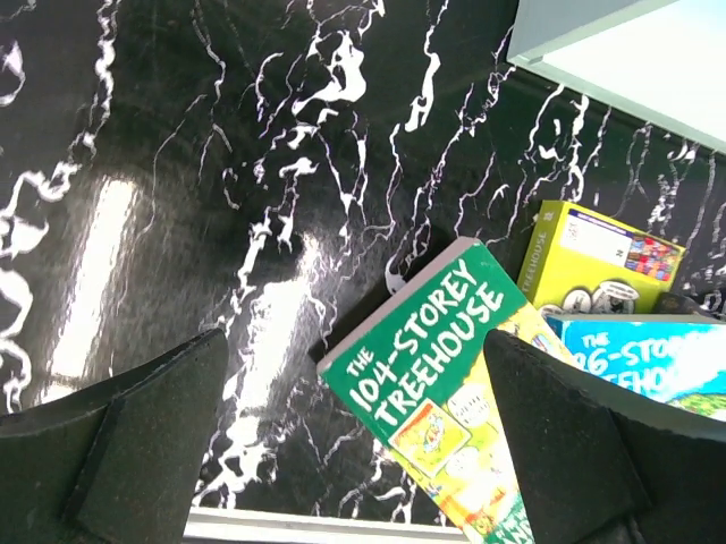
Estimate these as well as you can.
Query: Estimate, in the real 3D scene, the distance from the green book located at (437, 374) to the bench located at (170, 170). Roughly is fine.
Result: Approximately 20 centimeters.
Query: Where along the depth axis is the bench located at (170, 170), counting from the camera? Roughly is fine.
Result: Roughly 24 centimeters.
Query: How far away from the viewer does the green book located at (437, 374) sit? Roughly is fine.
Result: It's 28 centimeters away.
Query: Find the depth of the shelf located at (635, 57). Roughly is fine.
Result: Maybe 30 centimeters.
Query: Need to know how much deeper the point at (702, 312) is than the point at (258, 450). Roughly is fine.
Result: About 5 centimeters.
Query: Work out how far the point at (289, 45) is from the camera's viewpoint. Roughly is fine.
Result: Around 25 centimeters.
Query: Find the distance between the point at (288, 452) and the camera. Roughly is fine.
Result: Somewhere near 30 centimeters.
